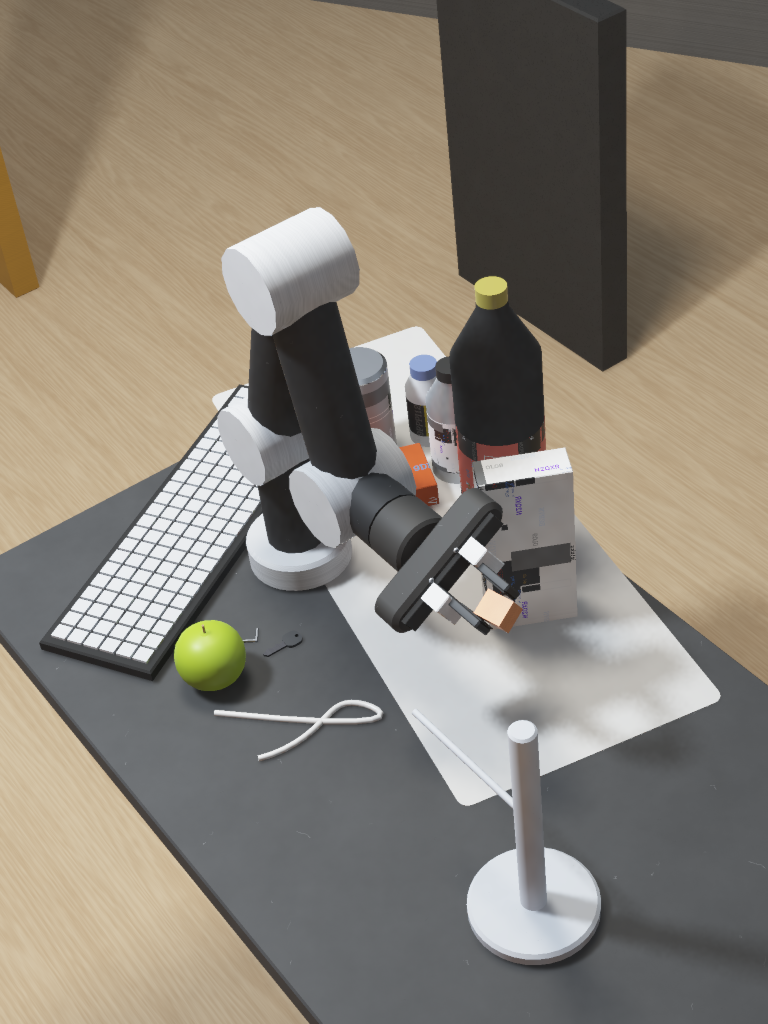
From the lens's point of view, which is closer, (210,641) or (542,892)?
(542,892)

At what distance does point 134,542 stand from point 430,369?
1.196 ft

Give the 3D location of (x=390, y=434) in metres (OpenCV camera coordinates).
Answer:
(0.007, -0.084, 1.871)

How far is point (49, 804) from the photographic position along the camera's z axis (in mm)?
2521

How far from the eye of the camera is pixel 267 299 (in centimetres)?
144.0

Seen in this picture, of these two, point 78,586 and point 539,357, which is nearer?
point 539,357

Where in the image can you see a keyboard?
[163,564]

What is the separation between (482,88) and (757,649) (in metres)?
1.11

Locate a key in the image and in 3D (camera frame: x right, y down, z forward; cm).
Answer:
(286,642), at (-9.6, 12.9, 169.9)

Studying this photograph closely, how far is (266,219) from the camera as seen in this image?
11.932ft

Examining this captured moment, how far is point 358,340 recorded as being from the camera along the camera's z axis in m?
3.29

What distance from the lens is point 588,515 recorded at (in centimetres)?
286.6

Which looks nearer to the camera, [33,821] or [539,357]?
[539,357]

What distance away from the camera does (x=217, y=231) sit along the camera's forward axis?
3.62 meters

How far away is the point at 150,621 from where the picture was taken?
1.72m

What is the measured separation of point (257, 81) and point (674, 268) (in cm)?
125.9

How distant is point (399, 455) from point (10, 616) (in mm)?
465

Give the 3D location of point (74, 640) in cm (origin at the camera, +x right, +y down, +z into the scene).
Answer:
(-30.8, 12.8, 170.9)

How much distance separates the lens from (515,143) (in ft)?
9.92
